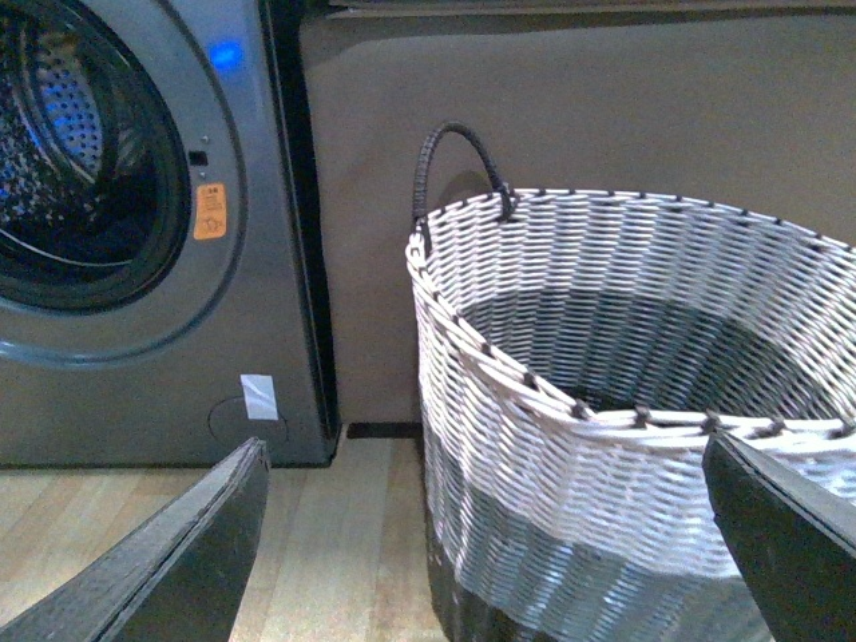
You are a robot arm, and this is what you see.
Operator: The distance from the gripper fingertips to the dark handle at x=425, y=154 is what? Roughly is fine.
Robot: Approx. 17 in
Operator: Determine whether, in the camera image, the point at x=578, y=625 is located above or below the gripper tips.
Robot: Below
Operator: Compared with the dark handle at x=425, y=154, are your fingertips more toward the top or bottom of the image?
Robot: Bottom
